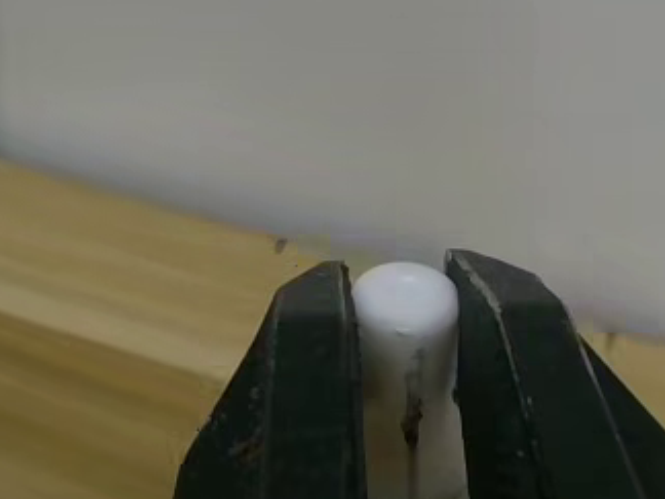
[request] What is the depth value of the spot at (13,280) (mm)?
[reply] 207 millimetres
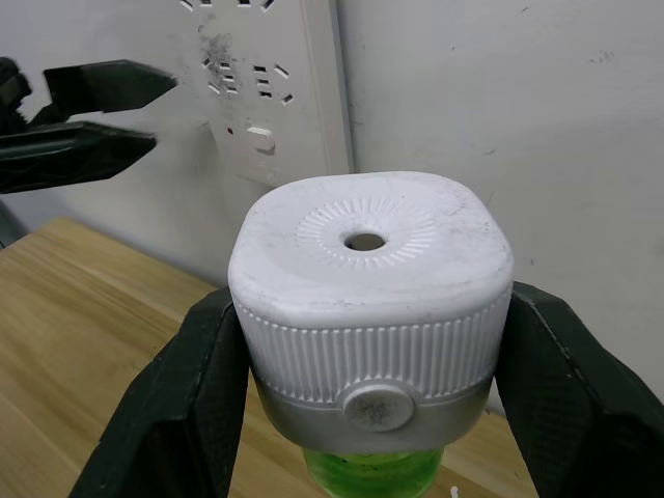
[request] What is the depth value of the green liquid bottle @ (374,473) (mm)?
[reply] 90 millimetres
